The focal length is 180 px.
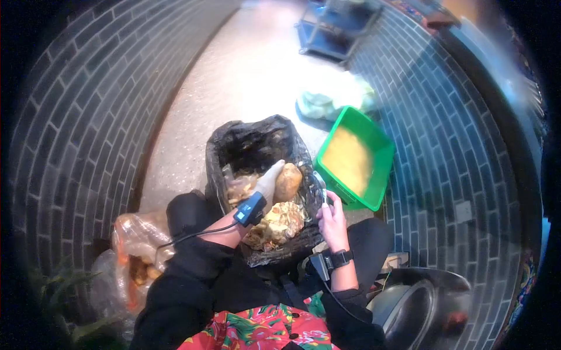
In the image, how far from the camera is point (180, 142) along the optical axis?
0.868m

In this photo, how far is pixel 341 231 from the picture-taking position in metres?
0.363

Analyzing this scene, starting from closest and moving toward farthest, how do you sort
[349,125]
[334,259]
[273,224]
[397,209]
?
[334,259]
[273,224]
[397,209]
[349,125]

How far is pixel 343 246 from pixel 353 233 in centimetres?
14.4

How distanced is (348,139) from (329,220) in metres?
0.790

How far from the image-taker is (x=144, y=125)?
647 mm

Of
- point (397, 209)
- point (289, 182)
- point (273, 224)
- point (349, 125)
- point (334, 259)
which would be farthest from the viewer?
point (349, 125)

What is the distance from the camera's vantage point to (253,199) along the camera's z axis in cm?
33.5

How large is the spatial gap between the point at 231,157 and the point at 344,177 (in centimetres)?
59.4

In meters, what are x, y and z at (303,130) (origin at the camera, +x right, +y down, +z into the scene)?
(0.136, -0.315, 1.168)

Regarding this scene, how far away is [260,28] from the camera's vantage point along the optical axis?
4.707ft

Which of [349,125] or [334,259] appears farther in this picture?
[349,125]

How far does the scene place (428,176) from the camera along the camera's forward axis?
68.8 cm

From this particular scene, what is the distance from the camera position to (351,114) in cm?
93.5

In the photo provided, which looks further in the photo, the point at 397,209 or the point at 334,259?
the point at 397,209

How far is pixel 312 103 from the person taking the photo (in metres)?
0.992

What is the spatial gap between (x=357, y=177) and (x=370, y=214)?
0.257 meters

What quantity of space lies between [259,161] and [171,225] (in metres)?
0.557

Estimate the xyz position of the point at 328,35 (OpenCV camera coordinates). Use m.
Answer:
(0.452, -1.394, 1.310)

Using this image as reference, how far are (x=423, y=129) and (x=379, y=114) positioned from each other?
0.392 meters

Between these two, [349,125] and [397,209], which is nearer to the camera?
[397,209]

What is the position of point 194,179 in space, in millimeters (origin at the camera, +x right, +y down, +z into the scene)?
(-443, 12, 825)

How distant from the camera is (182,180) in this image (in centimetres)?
81.4
